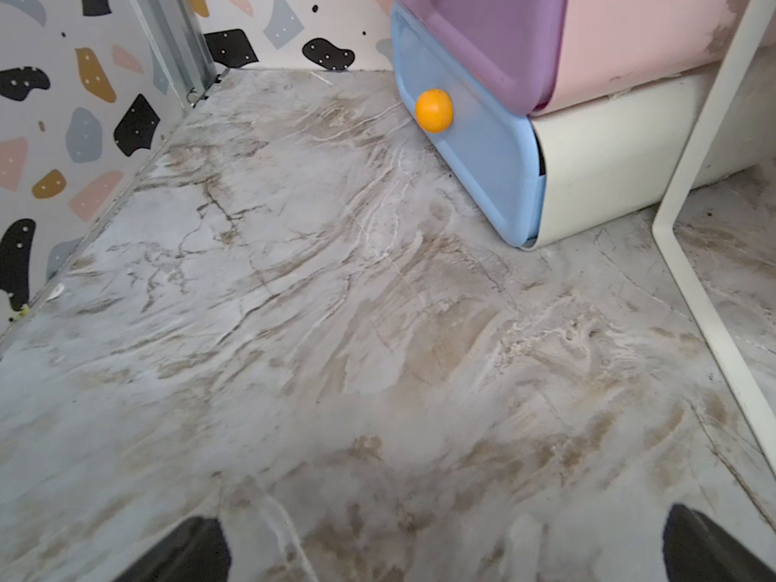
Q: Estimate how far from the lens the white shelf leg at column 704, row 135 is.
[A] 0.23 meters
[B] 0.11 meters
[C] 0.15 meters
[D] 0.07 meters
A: A
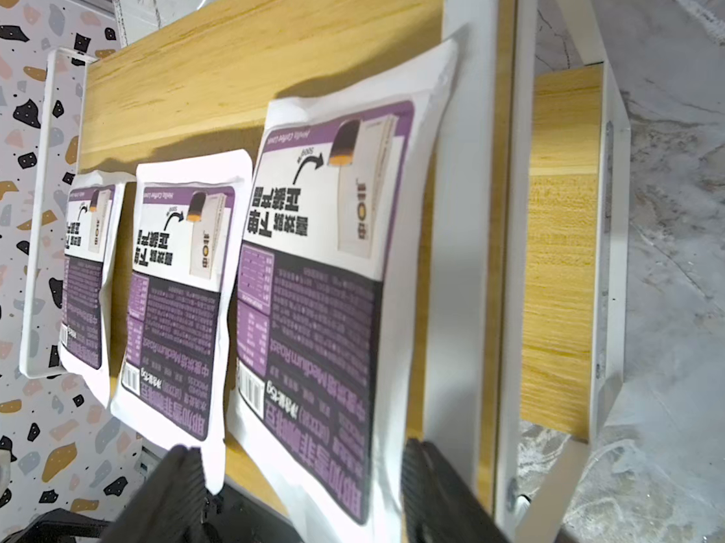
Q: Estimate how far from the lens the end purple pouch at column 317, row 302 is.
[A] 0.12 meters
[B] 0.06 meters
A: A
